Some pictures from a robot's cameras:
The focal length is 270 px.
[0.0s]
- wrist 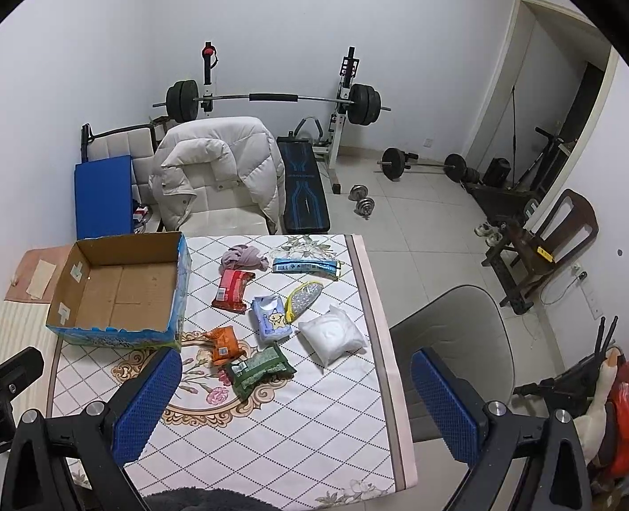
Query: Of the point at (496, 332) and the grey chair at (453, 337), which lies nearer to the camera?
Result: Closer: the point at (496, 332)
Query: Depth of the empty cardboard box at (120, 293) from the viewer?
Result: That's 21.9 inches.
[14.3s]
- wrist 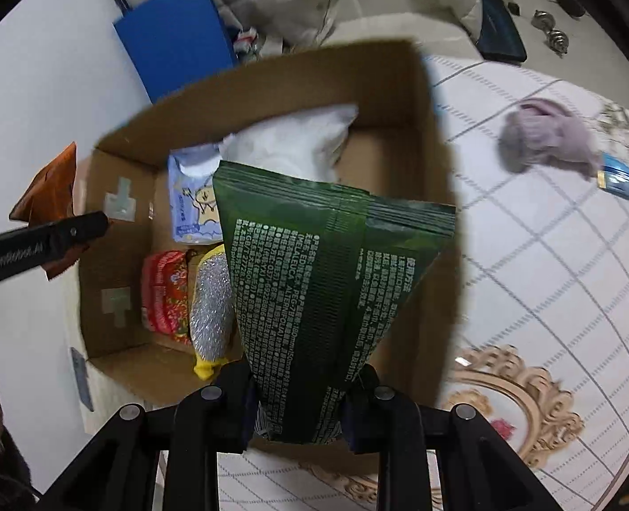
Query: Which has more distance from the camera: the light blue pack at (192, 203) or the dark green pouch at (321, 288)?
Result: The light blue pack, by depth.
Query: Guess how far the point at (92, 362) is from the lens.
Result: I'd say 8.2 inches.
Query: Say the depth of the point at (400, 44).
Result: It's about 4.7 inches away.
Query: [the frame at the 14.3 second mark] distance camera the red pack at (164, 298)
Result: About 10.0 inches from the camera.
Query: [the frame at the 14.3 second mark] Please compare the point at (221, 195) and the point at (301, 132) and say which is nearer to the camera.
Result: Looks like the point at (221, 195).
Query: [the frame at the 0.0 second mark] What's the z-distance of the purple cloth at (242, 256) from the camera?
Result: Around 25.3 inches.
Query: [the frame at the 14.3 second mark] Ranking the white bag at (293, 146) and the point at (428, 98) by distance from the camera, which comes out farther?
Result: The more distant is the white bag at (293, 146).
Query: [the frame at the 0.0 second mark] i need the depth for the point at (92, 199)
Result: Approximately 35.7 inches.
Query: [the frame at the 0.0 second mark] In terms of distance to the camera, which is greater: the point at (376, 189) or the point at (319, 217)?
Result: Probably the point at (376, 189).
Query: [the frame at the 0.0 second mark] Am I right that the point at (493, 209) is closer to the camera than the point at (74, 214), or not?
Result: no
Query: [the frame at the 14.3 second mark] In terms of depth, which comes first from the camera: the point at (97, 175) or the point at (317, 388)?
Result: Closer: the point at (317, 388)
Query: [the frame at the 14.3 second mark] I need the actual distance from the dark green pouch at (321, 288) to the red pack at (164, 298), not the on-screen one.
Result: I get 9.8 inches.
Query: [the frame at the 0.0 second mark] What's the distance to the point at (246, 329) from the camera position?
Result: 22.4 inches from the camera.
